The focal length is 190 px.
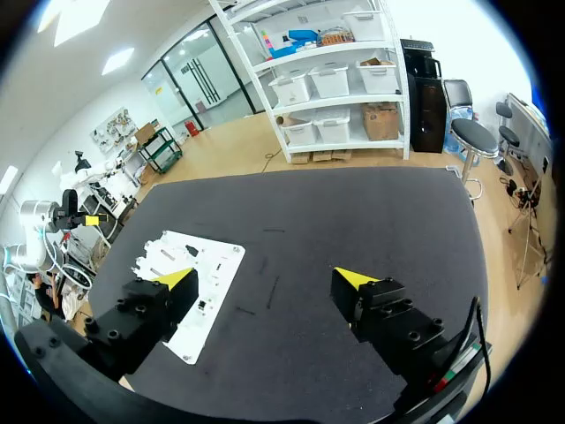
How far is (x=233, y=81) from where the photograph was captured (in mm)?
2622

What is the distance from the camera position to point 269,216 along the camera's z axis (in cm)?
39.4

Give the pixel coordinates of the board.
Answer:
[216,264]

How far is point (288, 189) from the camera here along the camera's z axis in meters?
0.429

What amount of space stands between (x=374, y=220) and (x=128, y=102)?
443.0 centimetres

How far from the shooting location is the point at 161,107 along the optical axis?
3.157 metres

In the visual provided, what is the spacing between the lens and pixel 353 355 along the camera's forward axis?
0.170m

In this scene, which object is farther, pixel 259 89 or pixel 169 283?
pixel 259 89

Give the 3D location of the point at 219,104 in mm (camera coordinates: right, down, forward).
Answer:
(-988, -1899, 3017)

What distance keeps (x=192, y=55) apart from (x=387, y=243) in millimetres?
3724

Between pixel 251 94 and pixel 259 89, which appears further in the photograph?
pixel 251 94

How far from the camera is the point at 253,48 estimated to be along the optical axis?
57.07 inches

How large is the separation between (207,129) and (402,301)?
4.126 meters

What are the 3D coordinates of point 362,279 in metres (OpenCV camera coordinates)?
(0.048, 0.039, 0.086)

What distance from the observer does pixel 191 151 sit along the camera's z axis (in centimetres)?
300.2

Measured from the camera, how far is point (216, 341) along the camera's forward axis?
0.804 feet

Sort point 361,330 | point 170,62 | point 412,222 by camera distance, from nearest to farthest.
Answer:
point 361,330 < point 412,222 < point 170,62

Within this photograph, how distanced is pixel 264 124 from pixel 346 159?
1.544 metres
